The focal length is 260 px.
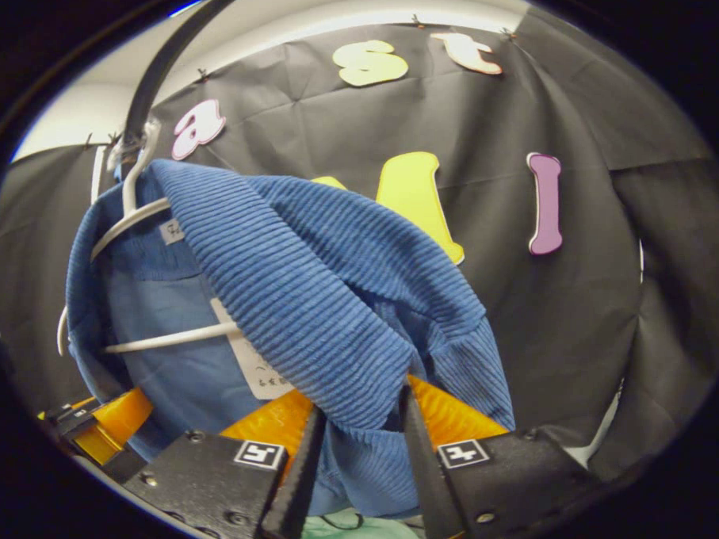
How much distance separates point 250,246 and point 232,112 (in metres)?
0.720

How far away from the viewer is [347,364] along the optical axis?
0.340 feet

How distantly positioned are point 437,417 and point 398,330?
0.197 ft

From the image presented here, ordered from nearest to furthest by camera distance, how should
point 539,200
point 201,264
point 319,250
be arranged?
point 201,264, point 319,250, point 539,200

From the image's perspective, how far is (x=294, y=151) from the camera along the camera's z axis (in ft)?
1.685

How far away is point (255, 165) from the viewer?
52.4 cm

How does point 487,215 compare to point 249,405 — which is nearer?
point 249,405

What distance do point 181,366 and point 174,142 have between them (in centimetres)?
79.9

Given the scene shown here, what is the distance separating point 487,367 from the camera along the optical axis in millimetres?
125

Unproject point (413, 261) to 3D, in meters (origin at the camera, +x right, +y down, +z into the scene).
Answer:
(0.027, -0.005, 0.125)

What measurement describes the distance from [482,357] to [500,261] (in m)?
0.459

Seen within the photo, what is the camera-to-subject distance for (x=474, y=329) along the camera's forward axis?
0.129 meters

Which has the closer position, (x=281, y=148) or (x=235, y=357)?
(x=235, y=357)

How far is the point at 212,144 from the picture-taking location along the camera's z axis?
52.6 cm

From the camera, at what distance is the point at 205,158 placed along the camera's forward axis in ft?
1.740

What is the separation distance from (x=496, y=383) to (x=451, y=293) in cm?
7.2

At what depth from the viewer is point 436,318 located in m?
0.132

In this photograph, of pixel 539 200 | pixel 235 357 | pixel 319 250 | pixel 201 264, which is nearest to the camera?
pixel 201 264

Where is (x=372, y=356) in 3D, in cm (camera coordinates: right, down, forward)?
(0.6, 4.5, 11.1)

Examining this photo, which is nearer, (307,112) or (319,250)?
(319,250)

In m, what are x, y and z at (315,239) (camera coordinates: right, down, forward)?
(-0.021, -0.016, 0.120)

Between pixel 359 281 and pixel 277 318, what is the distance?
0.046m

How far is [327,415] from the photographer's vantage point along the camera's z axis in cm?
10.4
